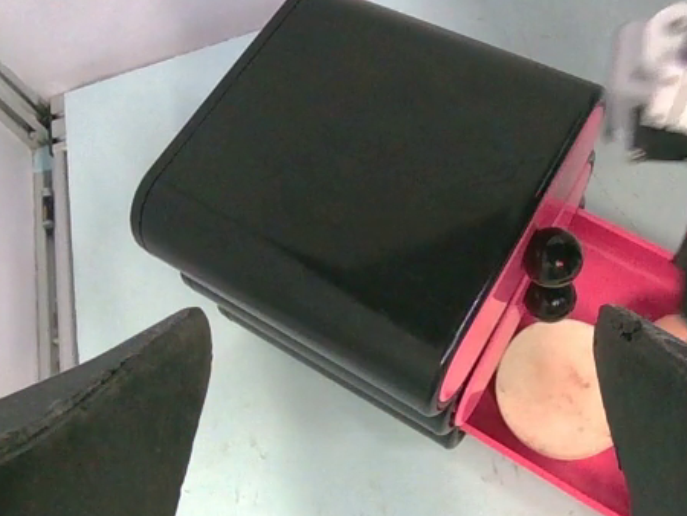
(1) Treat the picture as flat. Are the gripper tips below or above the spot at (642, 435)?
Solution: above
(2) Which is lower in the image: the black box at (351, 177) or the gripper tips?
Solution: the gripper tips
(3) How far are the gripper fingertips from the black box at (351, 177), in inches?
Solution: 7.8
